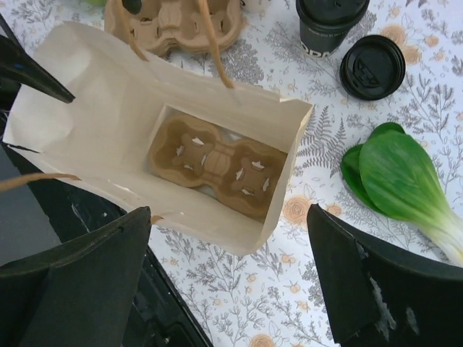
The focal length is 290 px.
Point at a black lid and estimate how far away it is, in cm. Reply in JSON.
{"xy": [372, 72], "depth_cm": 42.3}
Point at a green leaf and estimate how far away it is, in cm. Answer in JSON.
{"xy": [398, 171], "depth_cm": 36.8}
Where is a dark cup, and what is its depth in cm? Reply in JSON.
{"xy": [327, 21], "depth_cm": 35.0}
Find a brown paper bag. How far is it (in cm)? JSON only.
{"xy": [95, 139], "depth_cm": 31.7}
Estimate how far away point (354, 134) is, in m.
0.445
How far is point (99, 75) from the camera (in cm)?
28.1
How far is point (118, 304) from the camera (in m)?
0.107
